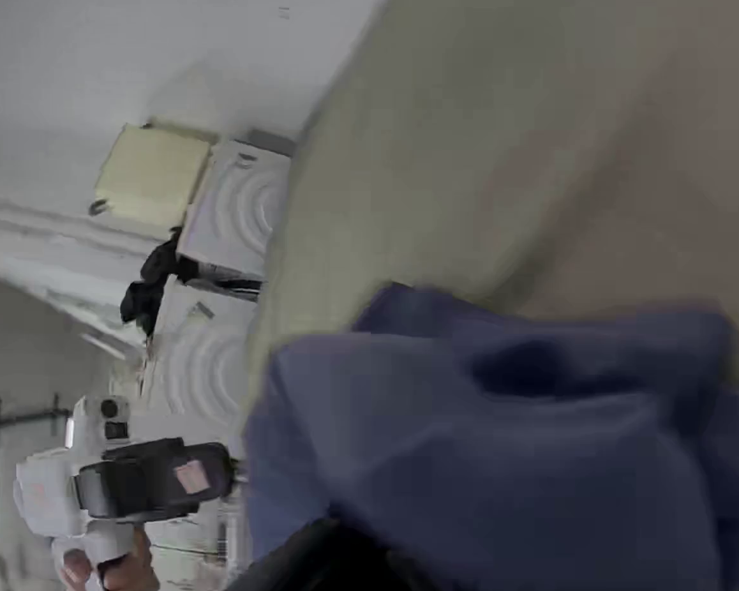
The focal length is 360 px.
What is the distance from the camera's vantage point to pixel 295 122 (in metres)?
1.428

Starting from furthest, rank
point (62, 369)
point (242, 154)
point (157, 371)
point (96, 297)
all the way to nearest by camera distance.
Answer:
point (62, 369) > point (96, 297) > point (242, 154) > point (157, 371)

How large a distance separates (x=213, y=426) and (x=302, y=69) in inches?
50.86

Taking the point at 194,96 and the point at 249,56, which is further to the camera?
the point at 194,96

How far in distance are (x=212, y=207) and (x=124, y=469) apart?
123.4 cm

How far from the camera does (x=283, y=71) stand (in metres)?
1.159

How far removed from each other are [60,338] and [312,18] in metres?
4.168

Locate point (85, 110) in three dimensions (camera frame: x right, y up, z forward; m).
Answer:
(-1.347, 0.931, 1.254)

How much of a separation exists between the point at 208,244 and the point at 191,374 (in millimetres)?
464

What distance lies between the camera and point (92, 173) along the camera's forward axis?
5.737 feet

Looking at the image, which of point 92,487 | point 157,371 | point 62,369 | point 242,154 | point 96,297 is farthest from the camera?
point 62,369

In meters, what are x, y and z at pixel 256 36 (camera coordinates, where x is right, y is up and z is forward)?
(-0.373, 0.885, 0.997)

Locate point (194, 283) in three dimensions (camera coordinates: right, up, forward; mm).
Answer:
(-629, 55, 1213)

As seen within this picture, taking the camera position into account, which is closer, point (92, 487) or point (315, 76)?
point (92, 487)

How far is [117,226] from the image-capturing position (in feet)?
6.007

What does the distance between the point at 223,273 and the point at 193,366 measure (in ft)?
1.195

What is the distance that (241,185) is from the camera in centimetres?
132.4

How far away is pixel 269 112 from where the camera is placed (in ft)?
4.503

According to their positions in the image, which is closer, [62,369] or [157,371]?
[157,371]

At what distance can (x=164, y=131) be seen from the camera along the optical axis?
1349mm

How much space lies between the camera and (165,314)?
1112 mm

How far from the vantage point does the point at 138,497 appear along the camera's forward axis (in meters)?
0.184

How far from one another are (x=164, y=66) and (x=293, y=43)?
0.535 meters
